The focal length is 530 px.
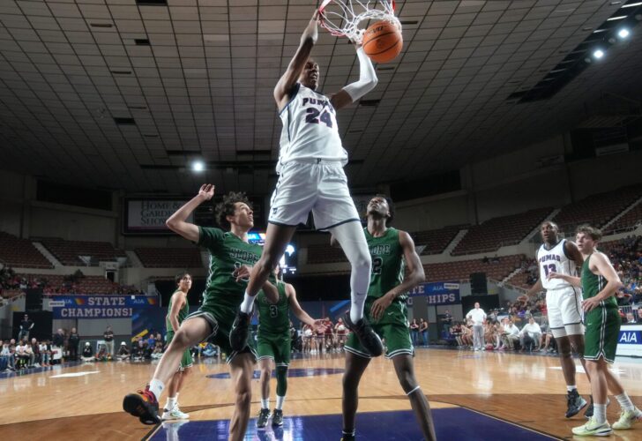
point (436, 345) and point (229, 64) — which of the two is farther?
point (436, 345)

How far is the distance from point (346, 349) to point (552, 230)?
3.18 metres

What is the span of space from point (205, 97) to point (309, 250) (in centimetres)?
1540

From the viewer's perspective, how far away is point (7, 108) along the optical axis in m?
19.4

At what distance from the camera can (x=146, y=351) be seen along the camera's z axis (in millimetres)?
20953

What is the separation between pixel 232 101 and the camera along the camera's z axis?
1953 cm

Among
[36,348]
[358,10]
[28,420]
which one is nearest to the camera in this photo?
[28,420]

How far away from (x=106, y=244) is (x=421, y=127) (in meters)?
19.2

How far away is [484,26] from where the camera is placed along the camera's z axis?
50.4ft

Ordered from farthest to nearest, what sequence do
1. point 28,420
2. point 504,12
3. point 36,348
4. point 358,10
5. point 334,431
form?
1. point 36,348
2. point 504,12
3. point 358,10
4. point 28,420
5. point 334,431

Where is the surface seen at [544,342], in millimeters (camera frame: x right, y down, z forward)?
(7069, 3862, 16812)

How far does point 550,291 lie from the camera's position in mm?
6148

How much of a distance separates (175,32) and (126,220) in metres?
19.0

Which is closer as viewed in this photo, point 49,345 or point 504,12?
point 504,12

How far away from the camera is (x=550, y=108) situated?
75.6 feet

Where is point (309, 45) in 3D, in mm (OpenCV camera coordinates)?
(-75, -1104, 3354)

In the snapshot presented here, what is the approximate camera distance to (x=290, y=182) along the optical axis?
3.31 metres

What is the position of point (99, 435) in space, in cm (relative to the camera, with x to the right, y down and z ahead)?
(-233, 226, 559)

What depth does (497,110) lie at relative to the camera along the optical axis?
22219mm

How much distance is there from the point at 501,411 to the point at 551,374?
4477 mm

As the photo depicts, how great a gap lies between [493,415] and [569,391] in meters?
0.84

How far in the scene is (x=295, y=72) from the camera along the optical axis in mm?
3432

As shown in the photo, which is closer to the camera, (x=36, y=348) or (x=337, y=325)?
(x=36, y=348)
